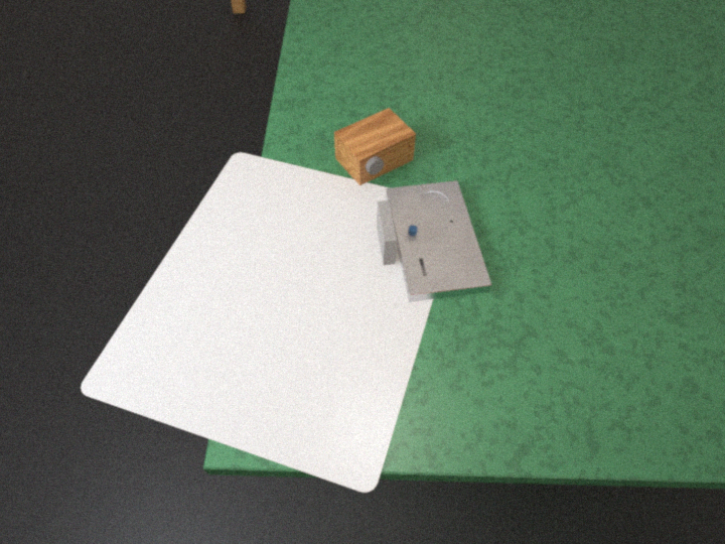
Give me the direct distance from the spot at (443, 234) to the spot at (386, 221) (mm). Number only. 88
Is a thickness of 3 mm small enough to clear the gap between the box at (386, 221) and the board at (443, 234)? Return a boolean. true
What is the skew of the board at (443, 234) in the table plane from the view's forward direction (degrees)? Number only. 8
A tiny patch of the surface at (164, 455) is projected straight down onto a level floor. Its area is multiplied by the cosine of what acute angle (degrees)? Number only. 0
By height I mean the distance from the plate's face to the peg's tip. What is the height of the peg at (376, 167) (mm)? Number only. 9
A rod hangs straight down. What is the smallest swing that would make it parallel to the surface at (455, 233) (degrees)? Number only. 90
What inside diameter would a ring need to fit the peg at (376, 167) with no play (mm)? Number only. 27
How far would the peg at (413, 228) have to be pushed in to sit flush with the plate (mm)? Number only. 8
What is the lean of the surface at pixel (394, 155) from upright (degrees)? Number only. 0
